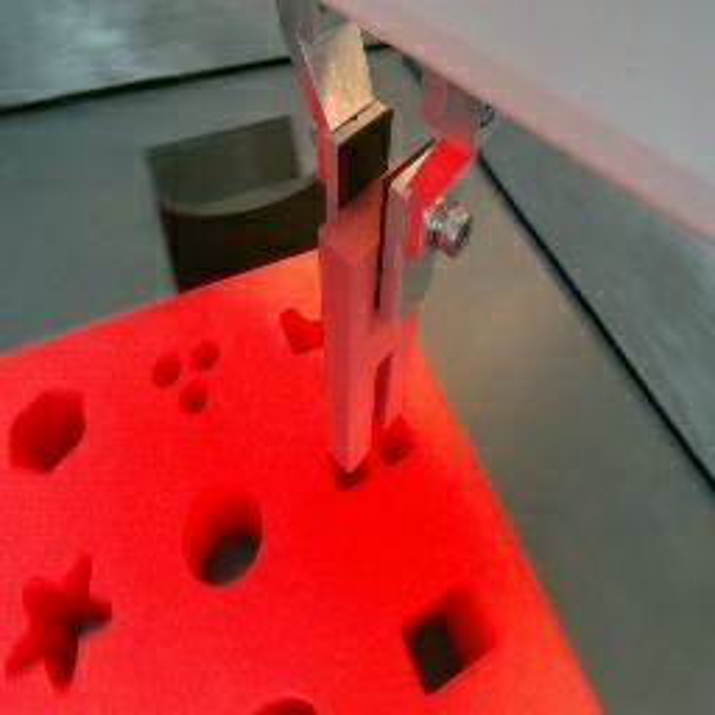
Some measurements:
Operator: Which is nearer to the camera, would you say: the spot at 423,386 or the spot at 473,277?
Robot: The spot at 423,386.
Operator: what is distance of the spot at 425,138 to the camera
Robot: 41.6 cm.
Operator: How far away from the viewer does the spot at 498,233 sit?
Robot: 36.6 cm.
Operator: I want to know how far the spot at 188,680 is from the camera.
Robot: 16.5 cm.
